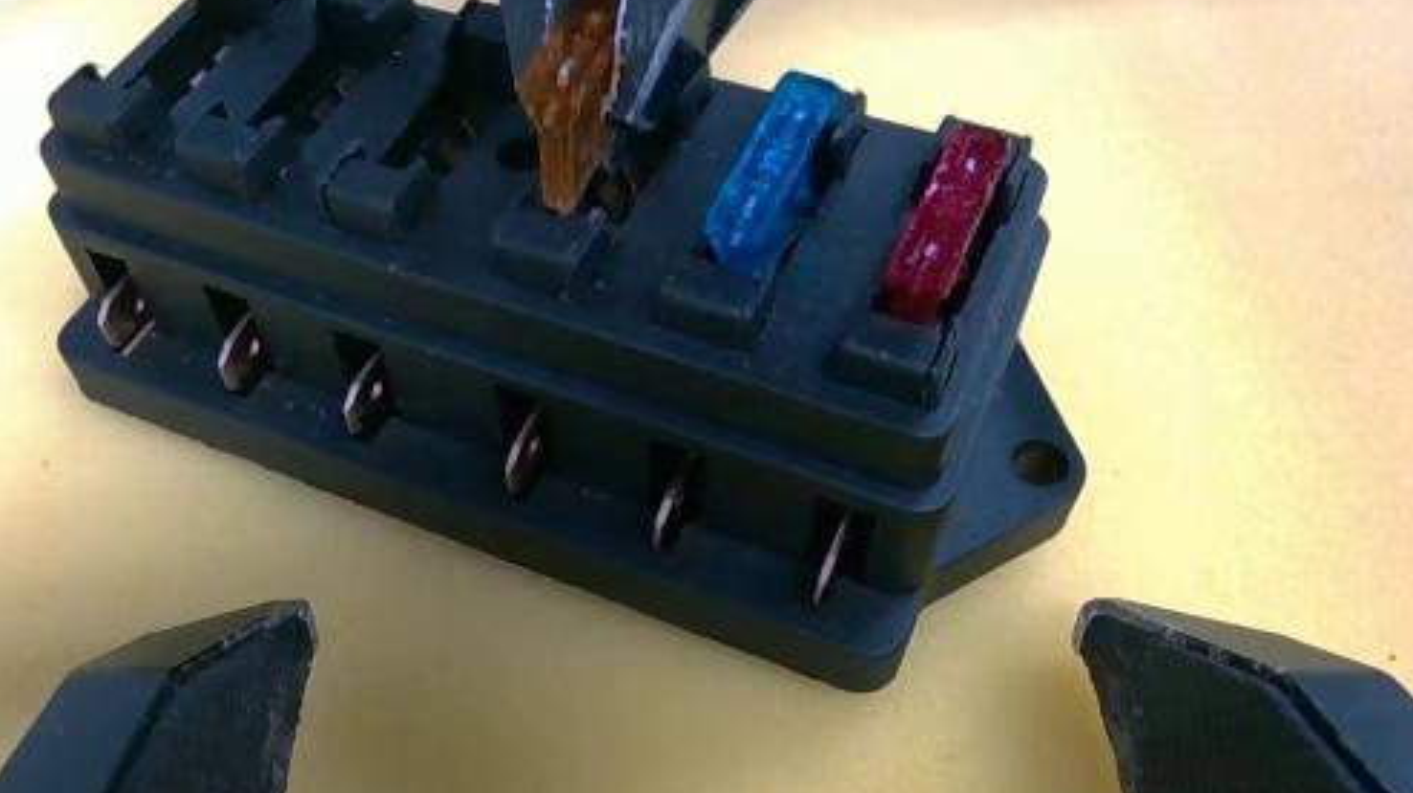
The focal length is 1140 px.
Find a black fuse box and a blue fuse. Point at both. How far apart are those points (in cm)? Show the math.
Black fuse box: pixel (340, 291), depth ≈ 11.1 cm
Blue fuse: pixel (768, 193), depth ≈ 9.7 cm
Difference across the image ≈ 4.0 cm
Depth difference = 11.1 - 9.7 = 1.4 cm
Straight-line distance = √(difference across the image² + depth difference²) = √(4.0² + 1.4²) = 4.2 cm
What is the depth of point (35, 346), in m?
0.142
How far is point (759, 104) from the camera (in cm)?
11.3
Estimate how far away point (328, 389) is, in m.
0.125
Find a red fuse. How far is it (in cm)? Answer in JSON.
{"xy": [926, 262], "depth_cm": 9.6}
